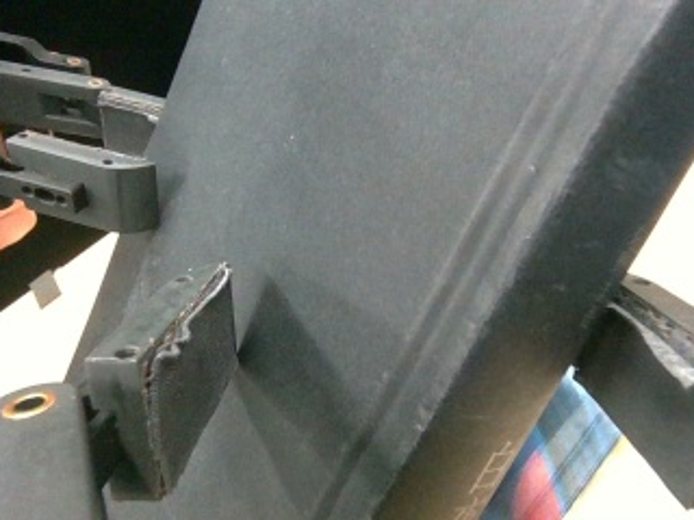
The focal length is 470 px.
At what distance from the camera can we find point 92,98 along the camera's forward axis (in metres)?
0.172

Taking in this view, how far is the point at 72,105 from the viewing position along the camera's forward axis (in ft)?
0.586

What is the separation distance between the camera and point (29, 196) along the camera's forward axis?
0.135 m

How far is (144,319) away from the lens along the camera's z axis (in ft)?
0.227

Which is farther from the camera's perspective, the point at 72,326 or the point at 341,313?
the point at 72,326

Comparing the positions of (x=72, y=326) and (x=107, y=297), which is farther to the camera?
(x=72, y=326)

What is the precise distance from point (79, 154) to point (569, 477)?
6.99 inches

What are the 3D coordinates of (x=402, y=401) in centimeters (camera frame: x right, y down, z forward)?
(0.7, 1.9, 6.1)

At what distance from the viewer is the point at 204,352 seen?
2.95 inches

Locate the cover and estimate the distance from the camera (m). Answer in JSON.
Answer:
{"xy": [428, 139], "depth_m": 0.067}

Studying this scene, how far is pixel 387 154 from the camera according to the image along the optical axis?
7.3cm

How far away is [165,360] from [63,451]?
0.016 m

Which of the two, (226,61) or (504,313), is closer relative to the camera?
(504,313)

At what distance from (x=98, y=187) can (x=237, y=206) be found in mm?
55

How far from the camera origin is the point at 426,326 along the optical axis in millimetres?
61

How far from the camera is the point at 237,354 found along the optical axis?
9.2cm

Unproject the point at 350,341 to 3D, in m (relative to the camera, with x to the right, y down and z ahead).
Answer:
(0.001, 0.012, 0.071)
